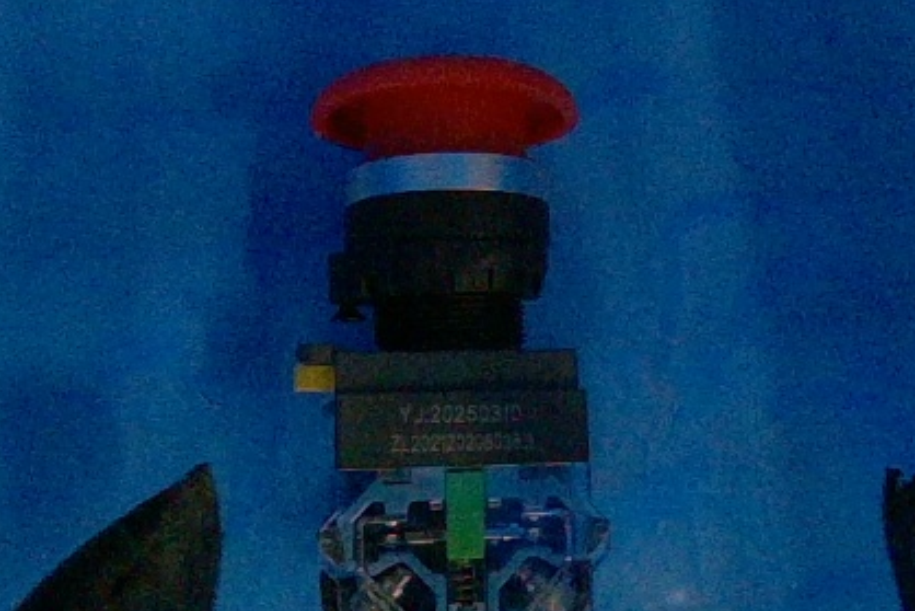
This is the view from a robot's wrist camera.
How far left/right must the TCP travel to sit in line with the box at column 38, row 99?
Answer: 3.3 in left
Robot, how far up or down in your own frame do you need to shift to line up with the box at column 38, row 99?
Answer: 1.0 in up
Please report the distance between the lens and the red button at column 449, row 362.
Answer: 4.6 in
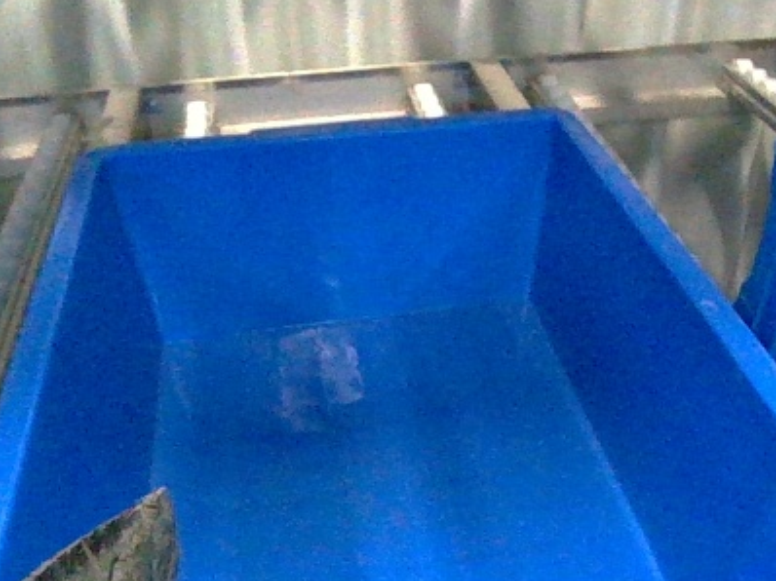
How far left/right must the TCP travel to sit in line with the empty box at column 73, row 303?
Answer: 8.4 in left
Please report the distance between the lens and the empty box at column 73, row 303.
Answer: 17.9 in
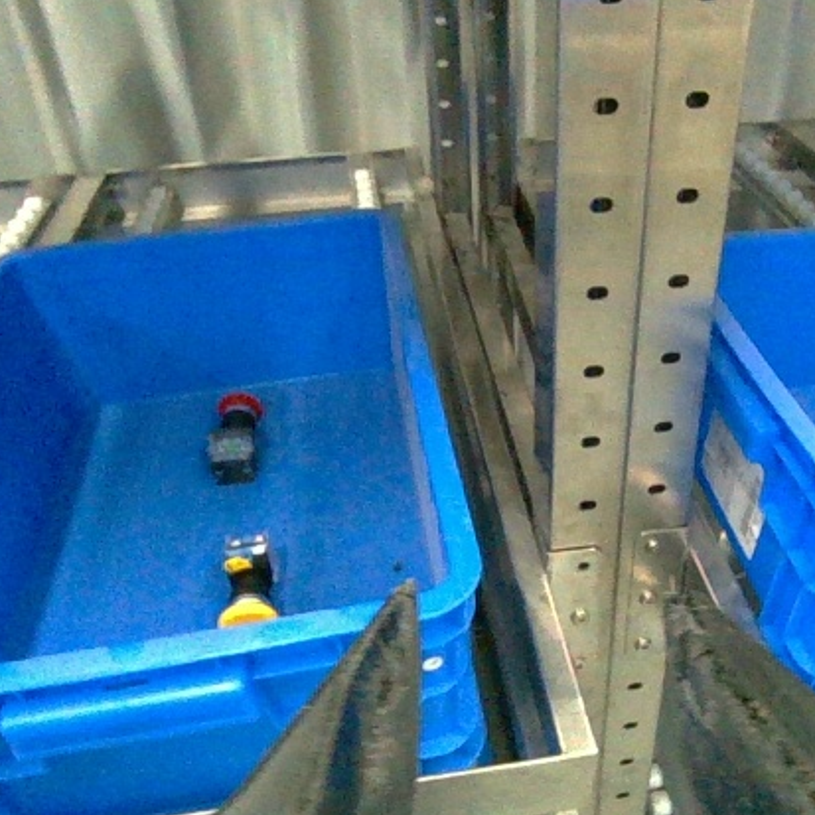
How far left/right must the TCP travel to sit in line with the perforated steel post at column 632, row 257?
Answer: 2.8 in right
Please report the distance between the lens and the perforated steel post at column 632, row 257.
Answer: 15.9 in
